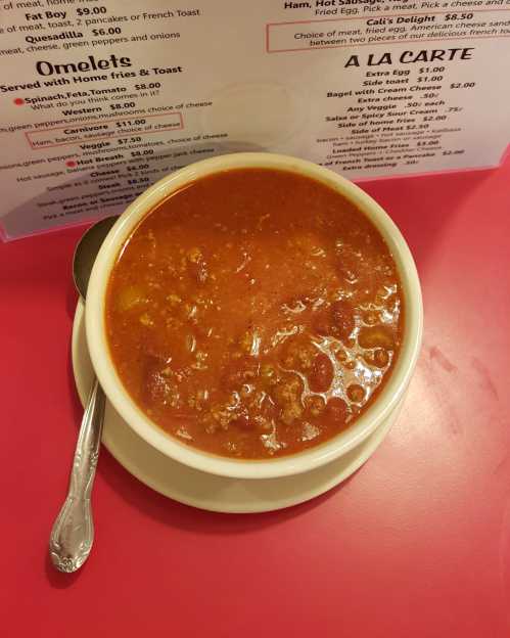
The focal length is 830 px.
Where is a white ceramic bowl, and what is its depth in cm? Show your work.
Pixel: (205, 457)
Edge pixels: (89, 298), (417, 350)
Size in pixels = sqrt((417 - 89)**2 + (350 - 298)**2) = 332 px
Physical size ~ 13.3 cm
Distance from the camera = focal length * physical size / size in pixels = 830 * 13.3 / 332 = 33.2 cm
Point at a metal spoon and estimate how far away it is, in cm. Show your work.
Pixel: (89, 438)
Edge pixels: (74, 570), (98, 223)
Size in pixels = sqrt((98 - 74)**2 + (570 - 223)**2) = 348 px
Physical size ~ 14.4 cm
Distance from the camera = focal length * physical size / size in pixels = 830 * 14.4 / 348 = 34.3 cm
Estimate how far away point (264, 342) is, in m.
0.345
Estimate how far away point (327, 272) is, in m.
0.357
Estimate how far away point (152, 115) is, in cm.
34.9
